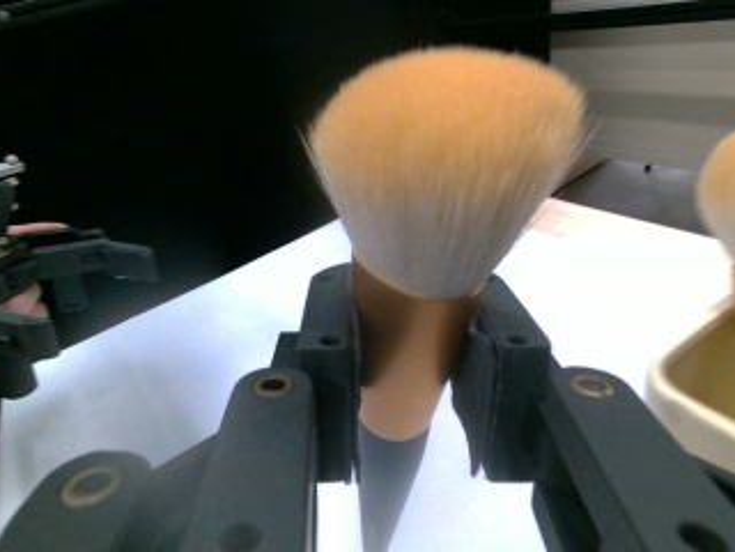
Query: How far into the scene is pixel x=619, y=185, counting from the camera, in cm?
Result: 190.0 cm.
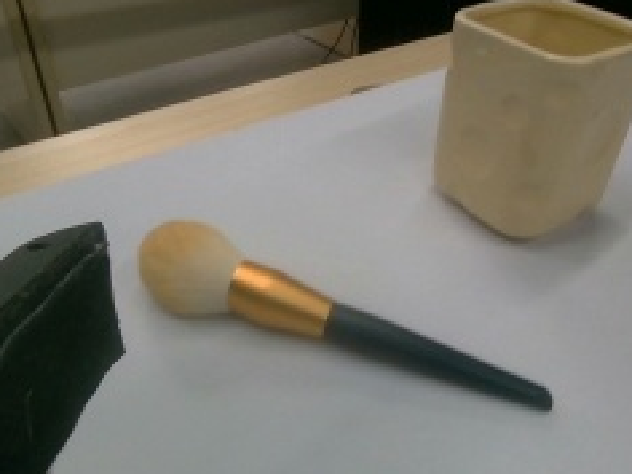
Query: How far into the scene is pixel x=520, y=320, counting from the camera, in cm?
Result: 27.8 cm.
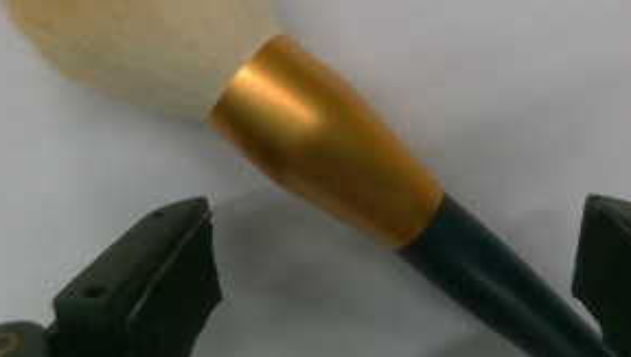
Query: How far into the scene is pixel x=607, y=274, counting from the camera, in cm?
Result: 7.9 cm.
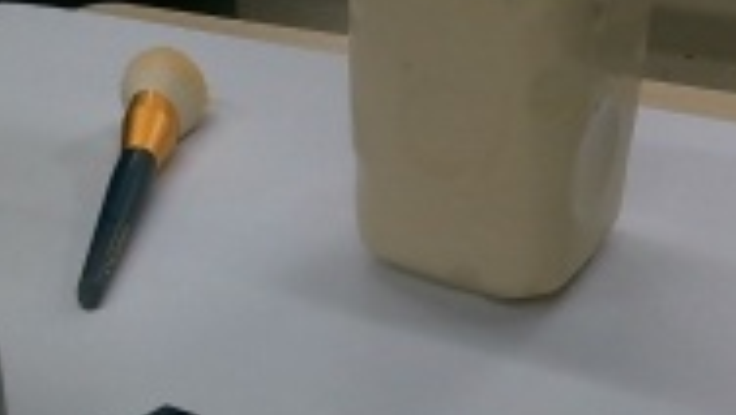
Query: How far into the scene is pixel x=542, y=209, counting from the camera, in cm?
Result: 26.9 cm.
